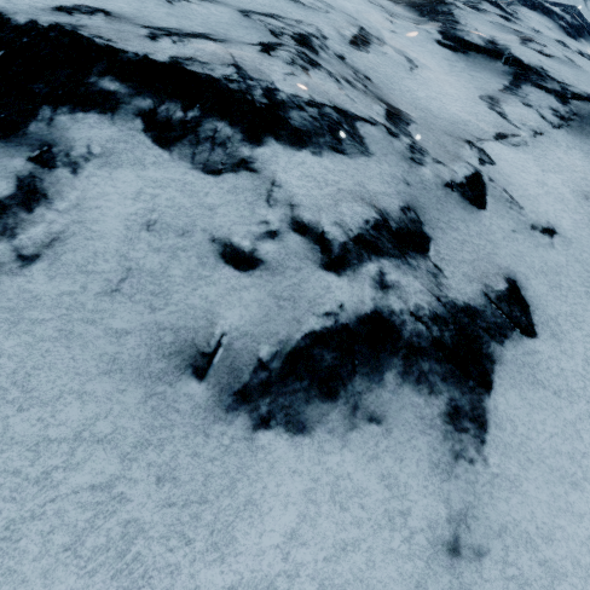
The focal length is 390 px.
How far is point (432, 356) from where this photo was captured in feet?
8.35

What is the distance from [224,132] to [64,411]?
2.07 metres

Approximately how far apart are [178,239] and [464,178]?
321 centimetres

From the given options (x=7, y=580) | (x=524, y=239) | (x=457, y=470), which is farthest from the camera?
(x=524, y=239)

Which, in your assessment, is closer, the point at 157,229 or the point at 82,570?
the point at 82,570

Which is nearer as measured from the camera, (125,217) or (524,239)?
(125,217)

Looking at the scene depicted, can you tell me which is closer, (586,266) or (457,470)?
(457,470)

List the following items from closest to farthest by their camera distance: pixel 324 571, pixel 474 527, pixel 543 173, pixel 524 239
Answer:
pixel 324 571, pixel 474 527, pixel 524 239, pixel 543 173

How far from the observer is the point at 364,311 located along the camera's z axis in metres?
2.44

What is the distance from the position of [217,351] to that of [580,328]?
3.26 m

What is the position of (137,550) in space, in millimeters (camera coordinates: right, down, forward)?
(-597, 958, 1461)

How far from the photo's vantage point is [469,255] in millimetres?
3346

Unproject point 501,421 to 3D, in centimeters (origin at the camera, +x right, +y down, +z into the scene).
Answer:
(131, 80, 257)

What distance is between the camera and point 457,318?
2825 millimetres

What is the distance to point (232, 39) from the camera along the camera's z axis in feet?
12.2

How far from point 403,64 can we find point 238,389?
6320 mm

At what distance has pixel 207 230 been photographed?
2.29 meters

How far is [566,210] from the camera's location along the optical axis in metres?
4.73

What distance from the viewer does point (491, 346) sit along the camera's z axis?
2.90 metres

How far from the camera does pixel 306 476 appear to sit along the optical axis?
1.85 meters

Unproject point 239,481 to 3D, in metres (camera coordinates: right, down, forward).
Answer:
(-0.25, 0.82, 1.73)

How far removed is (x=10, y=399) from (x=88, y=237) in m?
0.87

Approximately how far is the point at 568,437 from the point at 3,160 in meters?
3.99
